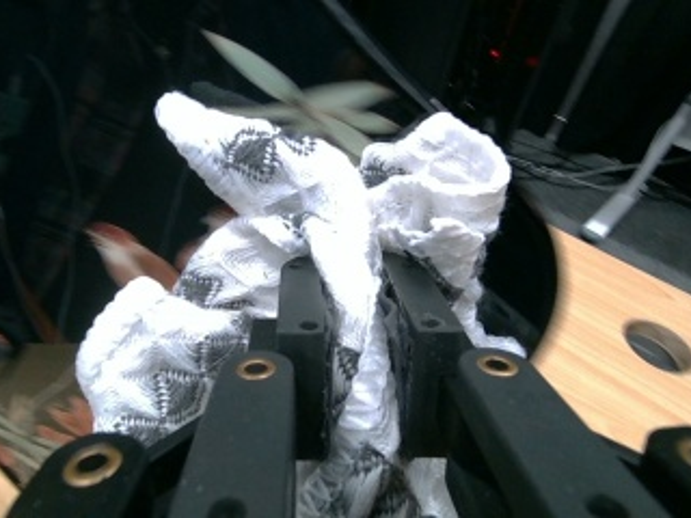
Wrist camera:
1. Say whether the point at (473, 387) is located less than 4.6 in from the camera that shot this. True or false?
true
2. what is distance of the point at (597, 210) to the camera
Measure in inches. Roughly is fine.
68 in
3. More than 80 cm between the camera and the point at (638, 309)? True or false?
false
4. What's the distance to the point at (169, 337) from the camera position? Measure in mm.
89 mm
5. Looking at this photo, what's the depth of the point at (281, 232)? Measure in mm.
93 mm
